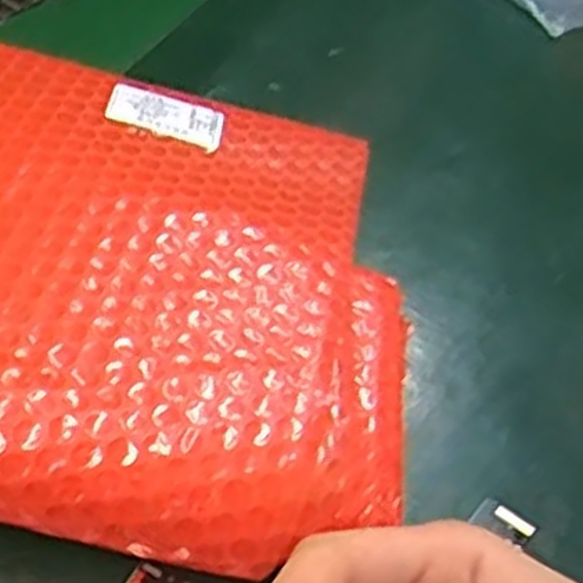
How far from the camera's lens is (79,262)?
14.15 inches

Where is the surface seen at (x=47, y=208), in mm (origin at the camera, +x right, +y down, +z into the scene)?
(-95, -33, 376)

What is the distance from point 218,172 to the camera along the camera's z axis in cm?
42.8

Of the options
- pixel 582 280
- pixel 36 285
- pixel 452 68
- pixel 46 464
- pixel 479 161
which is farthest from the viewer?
pixel 452 68

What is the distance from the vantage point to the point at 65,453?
0.988 ft

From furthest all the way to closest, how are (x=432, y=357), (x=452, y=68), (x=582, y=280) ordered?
(x=452, y=68), (x=582, y=280), (x=432, y=357)

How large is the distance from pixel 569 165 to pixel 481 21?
0.454 feet

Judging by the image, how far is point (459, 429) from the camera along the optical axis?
0.418m

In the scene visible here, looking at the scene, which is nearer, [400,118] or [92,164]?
[92,164]

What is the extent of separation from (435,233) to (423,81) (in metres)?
0.119

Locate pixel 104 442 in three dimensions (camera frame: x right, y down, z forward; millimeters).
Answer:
(-60, 48, 306)

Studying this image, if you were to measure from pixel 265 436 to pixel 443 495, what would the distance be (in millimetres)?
103

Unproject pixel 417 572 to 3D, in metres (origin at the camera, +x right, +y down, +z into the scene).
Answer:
(0.029, 0.065, 0.224)

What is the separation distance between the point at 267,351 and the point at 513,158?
254 mm

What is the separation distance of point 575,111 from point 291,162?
223 mm

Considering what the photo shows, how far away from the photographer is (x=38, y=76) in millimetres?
436

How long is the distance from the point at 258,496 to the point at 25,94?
0.213 meters

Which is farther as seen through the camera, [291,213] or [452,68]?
[452,68]

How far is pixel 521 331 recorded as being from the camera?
1.525 ft

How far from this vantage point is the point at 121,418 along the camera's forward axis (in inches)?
12.34

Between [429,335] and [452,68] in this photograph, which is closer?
[429,335]

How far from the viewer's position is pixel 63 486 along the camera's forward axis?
301 mm

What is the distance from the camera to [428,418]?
0.419 meters
